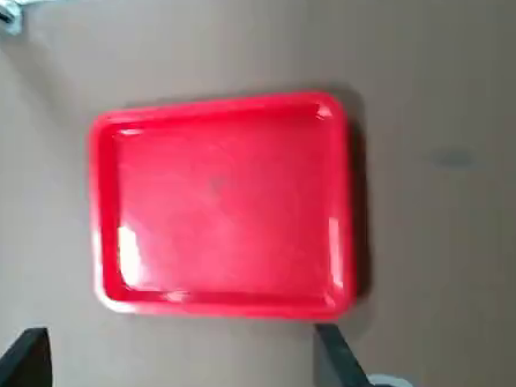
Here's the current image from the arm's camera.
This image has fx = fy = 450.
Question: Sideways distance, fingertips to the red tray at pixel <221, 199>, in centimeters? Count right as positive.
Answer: 2.0

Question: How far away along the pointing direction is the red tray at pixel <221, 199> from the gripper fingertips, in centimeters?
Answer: 42.3

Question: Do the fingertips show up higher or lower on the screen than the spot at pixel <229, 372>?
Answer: higher

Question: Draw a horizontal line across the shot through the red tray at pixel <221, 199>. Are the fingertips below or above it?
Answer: below

